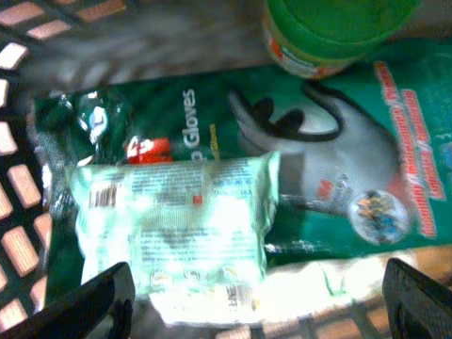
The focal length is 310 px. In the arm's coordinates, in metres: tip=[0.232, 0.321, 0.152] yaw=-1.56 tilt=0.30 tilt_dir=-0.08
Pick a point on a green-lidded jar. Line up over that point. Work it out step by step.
Green-lidded jar: at (321, 32)
Spot straight below the gripper: (255, 216)
Error right in the picture ~ 0.026 m
Error up in the picture ~ 0.085 m
Picture right, in the arm's axes = (cos(yaw), sin(yaw)) = (cos(-1.56), sin(-1.56)) = (0.011, -1.000)
Picture up, in the arm's axes = (-sin(yaw), cos(yaw)) = (1.000, 0.011)
Move = error right * picture right + error up * picture up = 0.026 * (0.011, -1.000) + 0.085 * (1.000, 0.011) = (0.085, -0.025) m
New position = tip + move = (0.232, 0.321) + (0.085, -0.025) = (0.317, 0.296) m
Distance to move = sqrt(0.085**2 + (-0.025)**2) = 0.089 m
Lined up already (within 0.02 m)? 0.089 >= 0.02, so no
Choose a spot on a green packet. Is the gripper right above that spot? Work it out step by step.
Green packet: at (401, 180)
Spot straight below the gripper: (255, 216)
Error right in the picture ~ 0.088 m
Error up in the picture ~ 0.014 m
Picture right, in the arm's axes = (cos(yaw), sin(yaw)) = (cos(-1.56), sin(-1.56)) = (0.011, -1.000)
Picture up, in the arm's axes = (-sin(yaw), cos(yaw)) = (1.000, 0.011)
Move = error right * picture right + error up * picture up = 0.088 * (0.011, -1.000) + 0.014 * (1.000, 0.011) = (0.015, -0.088) m
New position = tip + move = (0.232, 0.321) + (0.015, -0.088) = (0.247, 0.233) m
Distance to move = sqrt(0.015**2 + (-0.088)**2) = 0.089 m
Lined up (within 0.02 m)? 0.089 >= 0.02, so no
